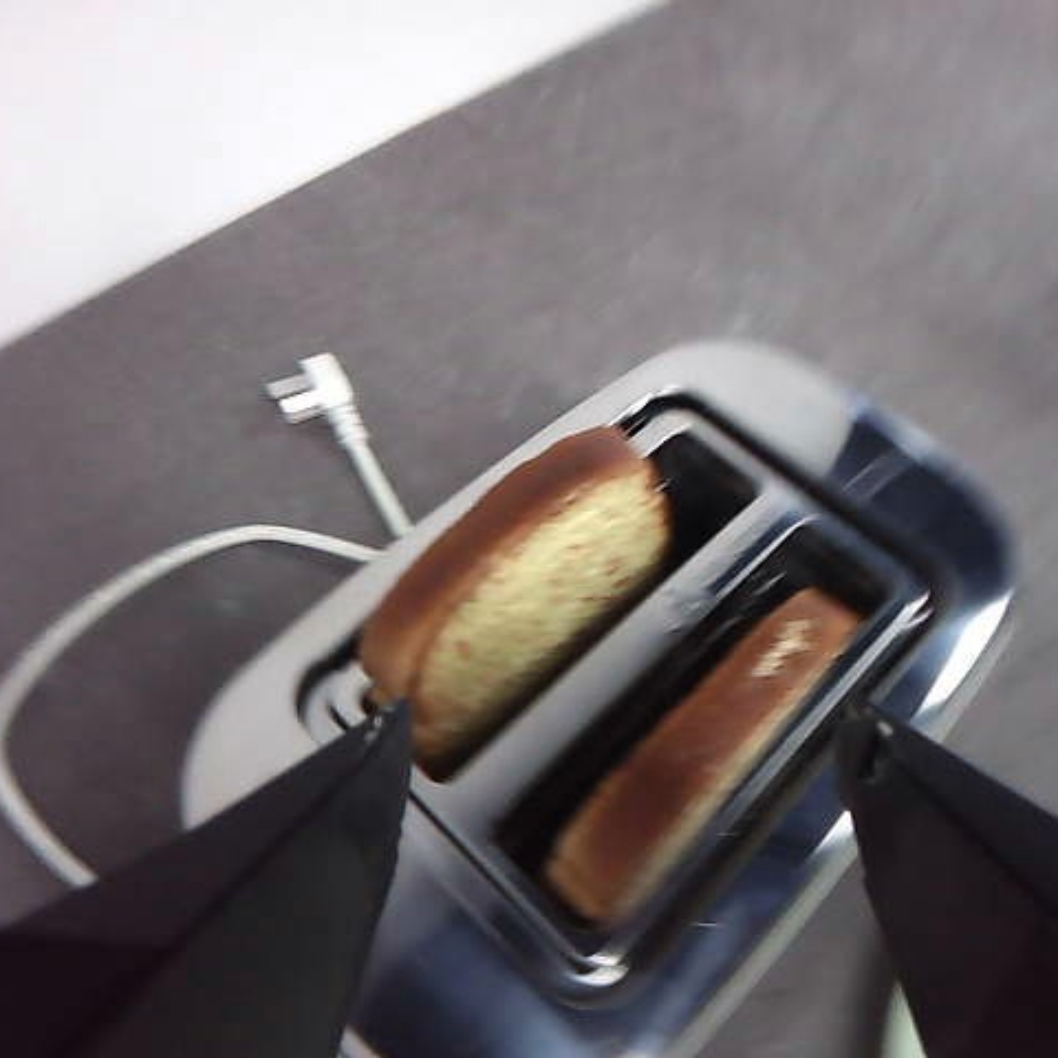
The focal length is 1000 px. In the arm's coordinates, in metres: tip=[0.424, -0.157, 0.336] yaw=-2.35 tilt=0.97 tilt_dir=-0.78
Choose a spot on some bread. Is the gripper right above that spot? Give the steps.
Bread: pixel (651, 805)
Spot straight below the gripper: (626, 958)
Gap right in the image ≈ 0.006 m
Gap up in the image ≈ 0.034 m
Image right, in the arm's axes = (cos(yaw), sin(yaw)) = (cos(-2.35), sin(-2.35)) = (-0.703, -0.711)
Image up, in the arm's axes = (-sin(yaw), cos(yaw)) = (0.711, -0.703)
Move = gap right · image right + gap up · image up = 0.006 · (-0.703, -0.711) + 0.034 · (0.711, -0.703) = (0.020, -0.028) m
Goal = tip + move = (0.424, -0.157) + (0.020, -0.028) = (0.444, -0.185) m
Distance to move = √(0.020² + (-0.028)²) = 0.034 m
Lined up (within 0.02 m)? 0.034 ≥ 0.02, so no
